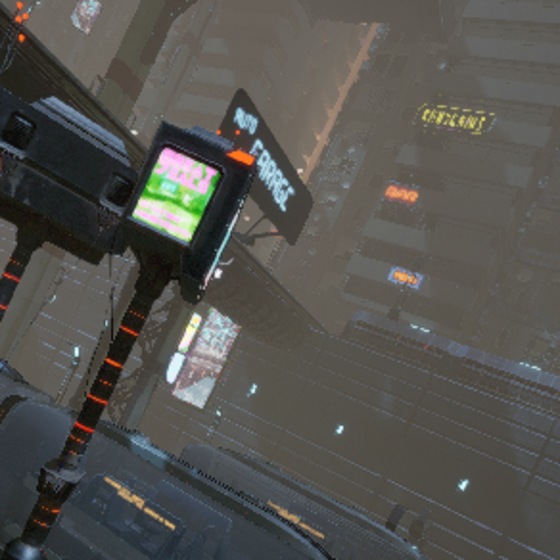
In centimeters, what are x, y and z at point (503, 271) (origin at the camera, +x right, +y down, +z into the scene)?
(1456, -25, 4484)

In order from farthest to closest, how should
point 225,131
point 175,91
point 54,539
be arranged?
1. point 175,91
2. point 225,131
3. point 54,539

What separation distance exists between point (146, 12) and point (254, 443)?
23562 millimetres

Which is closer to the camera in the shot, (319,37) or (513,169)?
(513,169)

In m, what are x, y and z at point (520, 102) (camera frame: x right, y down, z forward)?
(16.07, -11.88, 47.80)

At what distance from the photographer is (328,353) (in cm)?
3559

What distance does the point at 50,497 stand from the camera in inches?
275

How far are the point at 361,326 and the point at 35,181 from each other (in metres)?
29.0

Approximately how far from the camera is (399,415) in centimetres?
3325

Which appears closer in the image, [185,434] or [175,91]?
[185,434]

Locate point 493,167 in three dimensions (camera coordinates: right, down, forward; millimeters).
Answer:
(14190, -7360, 46668)

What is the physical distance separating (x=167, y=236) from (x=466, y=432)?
93.6 feet

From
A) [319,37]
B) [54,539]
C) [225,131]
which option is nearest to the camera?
[54,539]

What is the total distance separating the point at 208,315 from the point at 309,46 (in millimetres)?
38534

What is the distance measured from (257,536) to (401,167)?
3741 cm

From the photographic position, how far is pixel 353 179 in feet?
169

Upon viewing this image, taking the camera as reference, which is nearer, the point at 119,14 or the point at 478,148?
the point at 478,148

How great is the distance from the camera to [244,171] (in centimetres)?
697

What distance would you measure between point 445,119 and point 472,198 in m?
6.40

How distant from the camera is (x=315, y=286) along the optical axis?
5116 cm

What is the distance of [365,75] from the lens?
54.0 meters

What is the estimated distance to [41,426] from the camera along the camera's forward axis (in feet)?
43.3

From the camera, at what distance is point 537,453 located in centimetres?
3093
